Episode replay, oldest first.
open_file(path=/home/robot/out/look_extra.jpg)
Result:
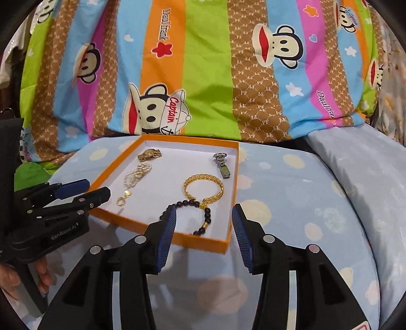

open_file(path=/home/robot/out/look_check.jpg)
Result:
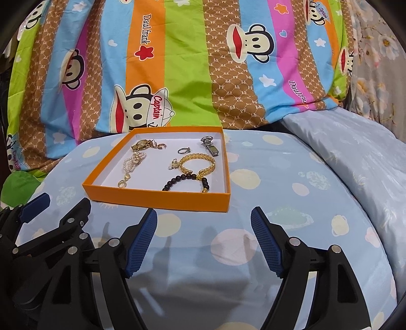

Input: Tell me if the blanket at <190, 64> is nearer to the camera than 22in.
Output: Yes
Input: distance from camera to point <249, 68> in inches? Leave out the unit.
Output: 17.8
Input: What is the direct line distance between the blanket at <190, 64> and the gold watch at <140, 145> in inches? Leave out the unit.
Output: 13.0
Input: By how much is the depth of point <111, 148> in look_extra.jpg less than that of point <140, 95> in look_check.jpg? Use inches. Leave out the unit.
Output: 3.2
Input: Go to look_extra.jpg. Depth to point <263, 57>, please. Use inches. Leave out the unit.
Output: 15.1
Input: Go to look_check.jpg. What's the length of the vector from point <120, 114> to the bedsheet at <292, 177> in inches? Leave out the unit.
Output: 19.5
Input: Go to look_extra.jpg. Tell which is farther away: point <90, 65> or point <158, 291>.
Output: point <90, 65>
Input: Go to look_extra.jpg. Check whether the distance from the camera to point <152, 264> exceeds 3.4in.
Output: No
